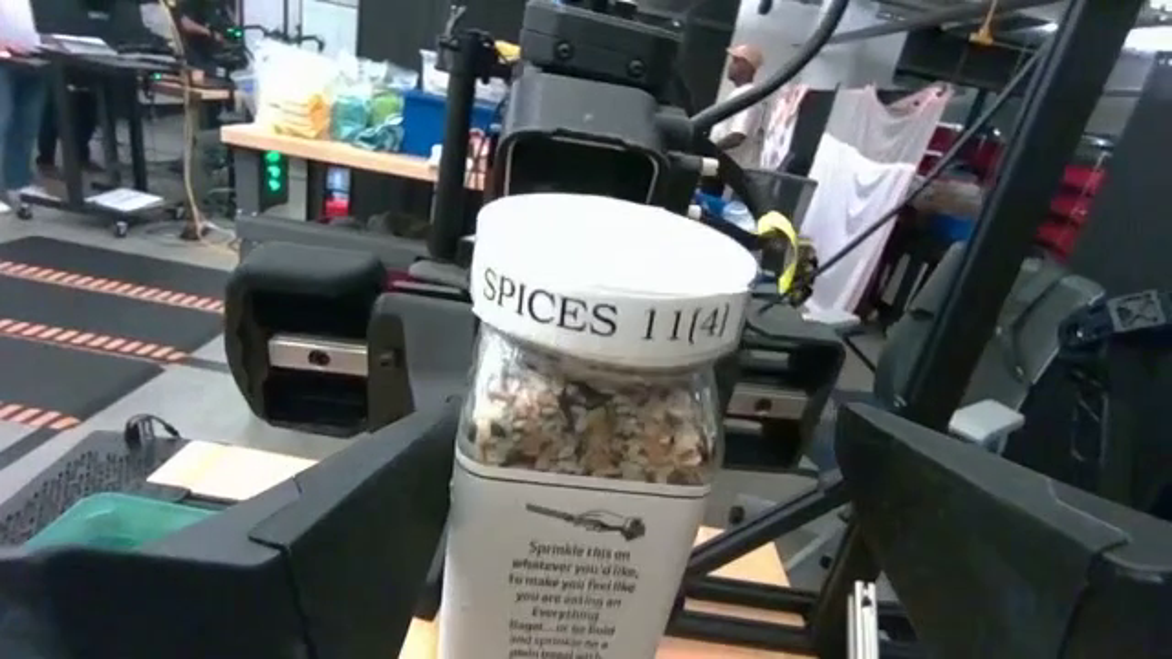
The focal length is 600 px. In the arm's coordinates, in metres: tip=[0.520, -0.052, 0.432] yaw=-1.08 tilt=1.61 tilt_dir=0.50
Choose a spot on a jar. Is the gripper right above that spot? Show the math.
Jar: pixel (590, 440)
Where the gripper would land: (645, 438)
Error right in the image ≈ -0.012 m
Error up in the image ≈ -0.018 m
Image right, in the arm's axes = (cos(yaw), sin(yaw)) = (cos(-1.08), sin(-1.08)) = (0.471, -0.882)
Image up, in the arm's axes = (-sin(yaw), cos(yaw)) = (0.882, 0.471)
Move = error right × image right + error up × image up = -0.012 × (0.471, -0.882) + (-0.018) × (0.882, 0.471) = (-0.022, 0.002) m
New position = tip + move = (0.520, -0.052) + (-0.022, 0.002) = (0.498, -0.050) m
Distance to move = √((-0.022)² + 0.002²) = 0.022 m
Lined up (within 0.02 m)? 0.022 ≥ 0.02, so no
